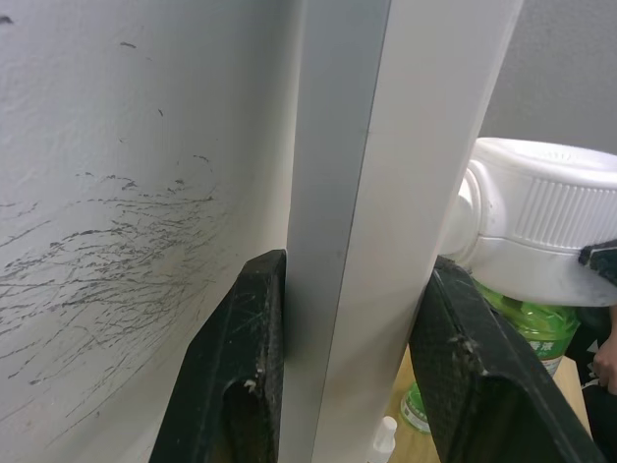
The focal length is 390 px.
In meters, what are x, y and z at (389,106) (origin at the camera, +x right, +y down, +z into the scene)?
(0.012, -0.019, 0.058)

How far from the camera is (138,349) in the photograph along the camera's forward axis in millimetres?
130

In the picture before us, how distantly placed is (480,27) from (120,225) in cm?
9.0

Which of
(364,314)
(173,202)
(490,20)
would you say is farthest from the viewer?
(173,202)

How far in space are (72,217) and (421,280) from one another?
76mm

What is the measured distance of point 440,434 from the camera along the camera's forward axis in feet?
0.226

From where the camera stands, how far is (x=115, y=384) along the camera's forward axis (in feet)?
0.419

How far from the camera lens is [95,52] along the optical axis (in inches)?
2.99

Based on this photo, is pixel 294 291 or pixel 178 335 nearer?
pixel 294 291

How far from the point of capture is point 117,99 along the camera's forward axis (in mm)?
84

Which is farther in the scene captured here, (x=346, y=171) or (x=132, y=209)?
(x=132, y=209)

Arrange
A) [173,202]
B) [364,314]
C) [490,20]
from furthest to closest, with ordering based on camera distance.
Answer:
1. [173,202]
2. [364,314]
3. [490,20]

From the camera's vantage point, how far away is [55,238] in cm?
8.4

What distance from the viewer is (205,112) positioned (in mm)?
109

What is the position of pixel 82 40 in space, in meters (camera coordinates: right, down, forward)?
(-0.043, -0.036, 0.073)

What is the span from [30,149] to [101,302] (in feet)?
0.159

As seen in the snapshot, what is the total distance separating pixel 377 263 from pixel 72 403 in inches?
4.03

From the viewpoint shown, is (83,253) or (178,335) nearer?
(83,253)

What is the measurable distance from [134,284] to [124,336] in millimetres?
19

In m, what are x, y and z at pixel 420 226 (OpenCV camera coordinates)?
(0.019, -0.001, 0.067)

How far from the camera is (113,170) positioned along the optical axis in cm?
9.1

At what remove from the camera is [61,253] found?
0.087 metres
